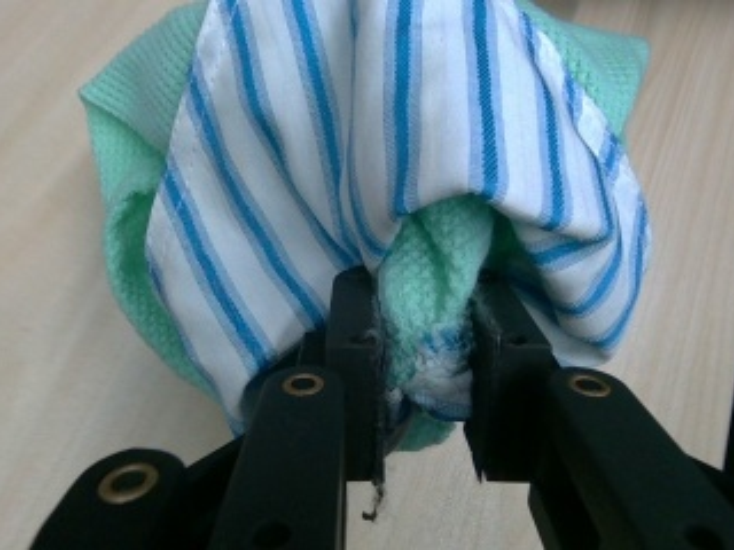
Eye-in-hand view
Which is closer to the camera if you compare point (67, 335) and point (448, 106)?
Point (448, 106).

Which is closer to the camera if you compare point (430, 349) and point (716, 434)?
Point (430, 349).

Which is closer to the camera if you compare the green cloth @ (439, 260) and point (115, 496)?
Point (115, 496).

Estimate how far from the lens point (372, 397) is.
About 7.7 centimeters.

